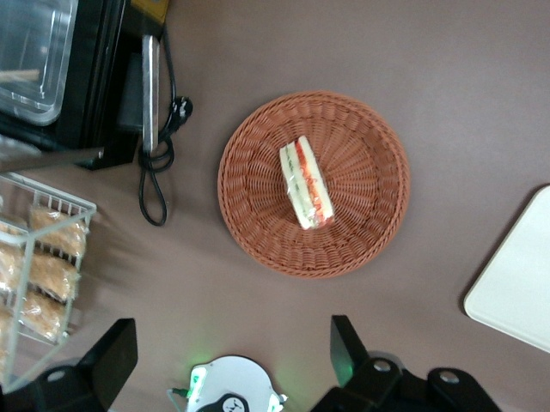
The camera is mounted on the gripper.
**Question:** Using the camera on my hand, how far up or down is the basket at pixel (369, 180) from where I point? Reply in plain English.
**Answer:** Moving 0.037 m up aligns it.

**Question:** Say whether the arm needs to shift left or right to align with the basket. Reply in plain English.
**Answer:** Right, that's it.

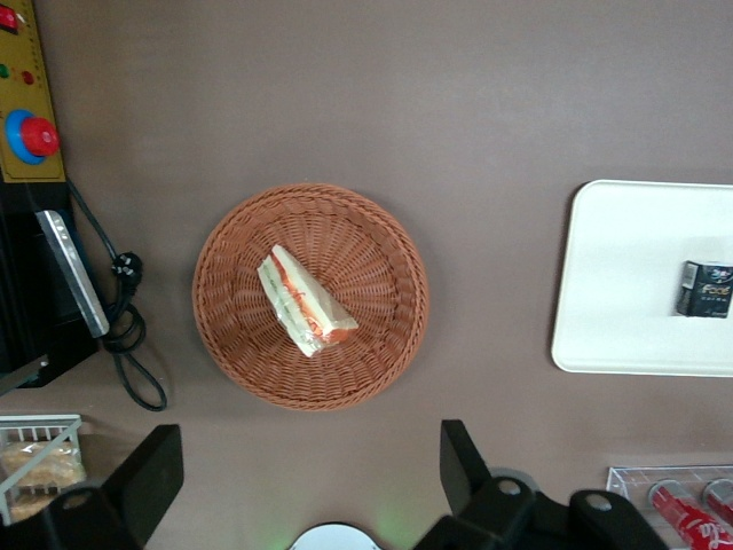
**Question:** Say whether the arm needs to shift left or right to align with the sandwich. Reply in plain English.
**Answer:** Left, that's it.

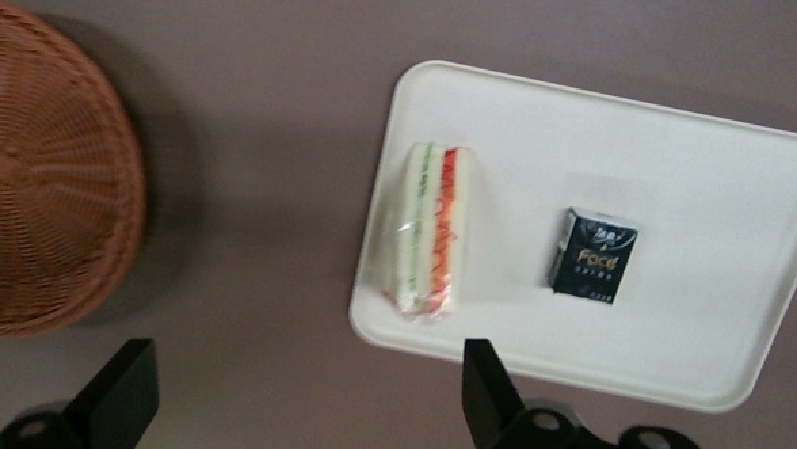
**Question:** Say whether the arm needs to shift left or right to align with the tray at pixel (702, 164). Reply in plain English.
**Answer:** Right, that's it.

